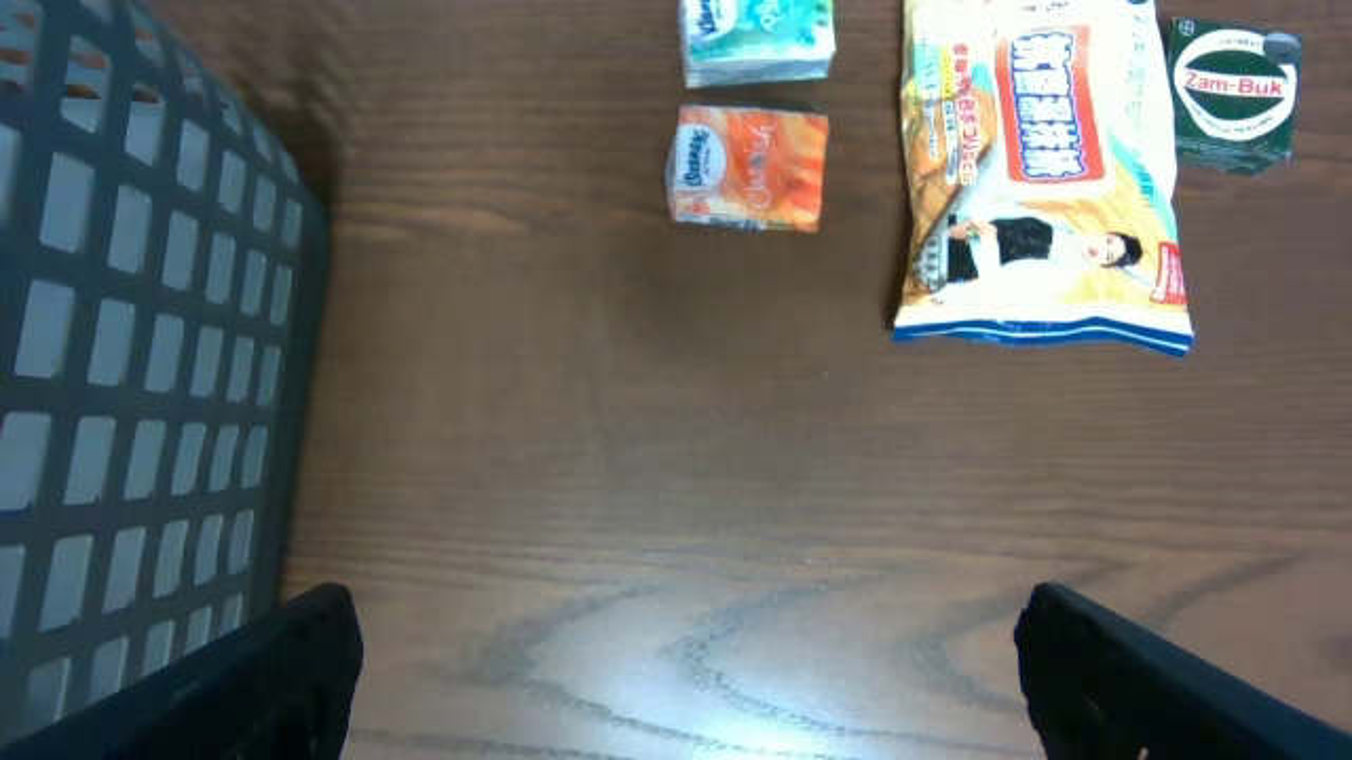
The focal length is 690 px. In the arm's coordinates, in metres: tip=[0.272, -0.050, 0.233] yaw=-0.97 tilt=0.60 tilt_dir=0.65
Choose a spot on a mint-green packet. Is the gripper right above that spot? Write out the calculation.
Mint-green packet: pixel (753, 41)
Spot straight below the gripper: (692, 520)
Error right in the image: about 0.027 m
Error up in the image: about 0.230 m
Image right, in the arm's axes = (cos(yaw), sin(yaw)) = (cos(-0.97), sin(-0.97)) = (0.565, -0.825)
Image up, in the arm's axes = (-sin(yaw), cos(yaw)) = (0.825, 0.565)
Move = error right * image right + error up * image up = 0.027 * (0.565, -0.825) + 0.230 * (0.825, 0.565) = (0.205, 0.108) m
Target = tip + move = (0.272, -0.050) + (0.205, 0.108) = (0.477, 0.058) m
Distance to move = sqrt(0.205^2 + 0.108^2) = 0.232 m
Lined up (within 0.02 m)? 0.232 >= 0.02, so no
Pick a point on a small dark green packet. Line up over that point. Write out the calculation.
Small dark green packet: pixel (1232, 62)
Spot straight below the gripper: (692, 520)
Error right in the image: about 0.254 m
Error up in the image: about 0.220 m
Image right, in the arm's axes = (cos(yaw), sin(yaw)) = (cos(-0.97), sin(-0.97)) = (0.565, -0.825)
Image up, in the arm's axes = (-sin(yaw), cos(yaw)) = (0.825, 0.565)
Move = error right * image right + error up * image up = 0.254 * (0.565, -0.825) + 0.220 * (0.825, 0.565) = (0.325, -0.085) m
Target = tip + move = (0.272, -0.050) + (0.325, -0.085) = (0.597, -0.135) m
Distance to move = sqrt(0.325^2 + (-0.085)^2) = 0.336 m
Lined up before moving (within 0.02 m)? 0.336 >= 0.02, so no
